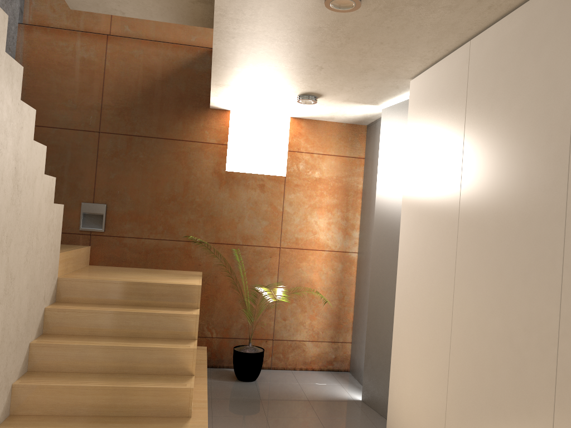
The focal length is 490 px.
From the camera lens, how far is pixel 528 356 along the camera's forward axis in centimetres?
202

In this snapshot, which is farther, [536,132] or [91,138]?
[91,138]

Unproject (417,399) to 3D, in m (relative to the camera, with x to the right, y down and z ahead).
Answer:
(0.79, 1.12, 2.98)

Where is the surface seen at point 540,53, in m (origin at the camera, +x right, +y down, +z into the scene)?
(1.08, -0.68, 2.10)

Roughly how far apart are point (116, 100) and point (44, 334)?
230 centimetres

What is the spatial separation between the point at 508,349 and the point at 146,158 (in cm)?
363

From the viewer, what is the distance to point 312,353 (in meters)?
4.97

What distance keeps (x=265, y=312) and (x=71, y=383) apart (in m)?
2.20

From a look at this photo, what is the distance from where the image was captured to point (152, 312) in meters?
3.52

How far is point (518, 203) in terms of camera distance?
2.16m

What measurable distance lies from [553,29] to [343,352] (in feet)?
12.2

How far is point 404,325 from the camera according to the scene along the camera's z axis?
10.7 ft

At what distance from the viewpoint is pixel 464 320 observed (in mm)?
2521

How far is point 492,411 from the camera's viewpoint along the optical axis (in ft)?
7.33

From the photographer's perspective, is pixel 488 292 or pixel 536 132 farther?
pixel 488 292

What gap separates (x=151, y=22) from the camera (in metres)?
4.85

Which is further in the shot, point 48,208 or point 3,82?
point 48,208

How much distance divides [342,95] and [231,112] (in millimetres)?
1383

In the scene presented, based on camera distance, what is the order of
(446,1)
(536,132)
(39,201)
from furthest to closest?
1. (39,201)
2. (446,1)
3. (536,132)

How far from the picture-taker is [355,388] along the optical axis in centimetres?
452

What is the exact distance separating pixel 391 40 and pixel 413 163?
852 millimetres

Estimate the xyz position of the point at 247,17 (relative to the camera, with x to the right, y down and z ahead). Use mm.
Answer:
(-204, -1052, 2645)

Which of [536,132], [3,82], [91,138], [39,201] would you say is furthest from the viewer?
[91,138]
